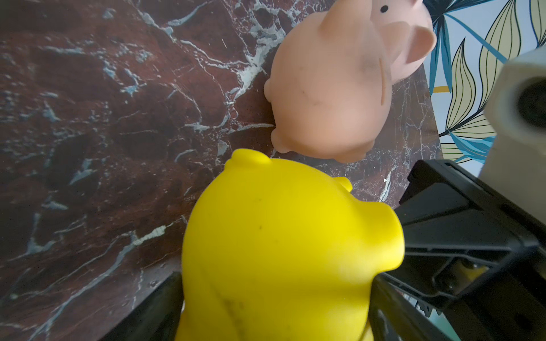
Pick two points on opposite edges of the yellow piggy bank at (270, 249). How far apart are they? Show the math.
True span ≈ 9.1 cm
Edges: (183, 242), (402, 260)
Span in pixels = sqrt((402 - 183)^2 + (260 - 242)^2) = 220 px
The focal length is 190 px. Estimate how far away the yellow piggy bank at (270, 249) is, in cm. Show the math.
Distance from the camera = focal length * true span / span in pixels = 190 * 9.1 / 220 = 7.9 cm
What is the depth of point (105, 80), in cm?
13.0
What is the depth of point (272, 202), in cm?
7.7
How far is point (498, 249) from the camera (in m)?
0.091
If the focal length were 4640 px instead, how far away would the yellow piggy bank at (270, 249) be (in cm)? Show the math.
Distance from the camera = focal length * true span / span in pixels = 4640 * 9.1 / 220 = 191.9 cm
